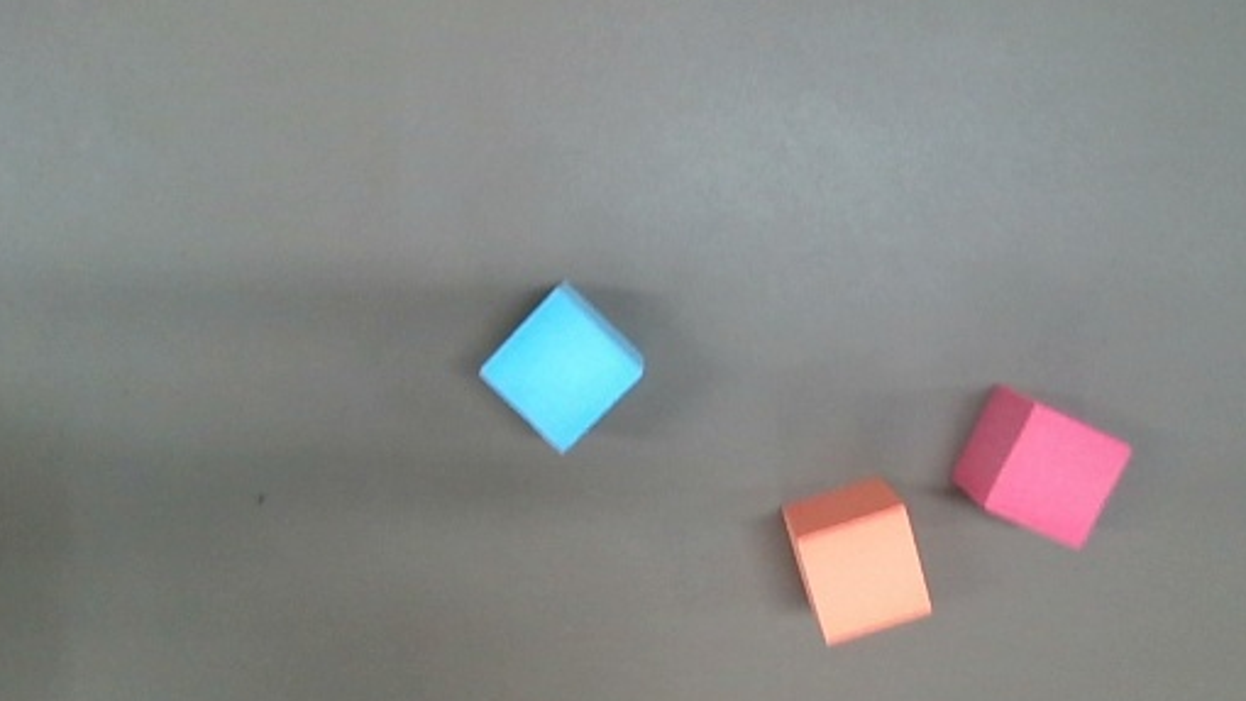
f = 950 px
A cursor meant for the neighbour cube at (x=851, y=533) was placed on the blue cube at (x=563, y=370) by mistake. Which direction, as seen in this photo, corrects it: right or left?
Answer: right
If you listed the objects in the order a Hebrew reader scans a line, which comes last, the blue cube at (x=563, y=370) or the pink cube at (x=1046, y=472)?
Answer: the blue cube
If you're looking at the pink cube at (x=1046, y=472) in the image and want to look at the neighbour cube at (x=851, y=533) next, which way do you shift your gaze, left or right?
Answer: left
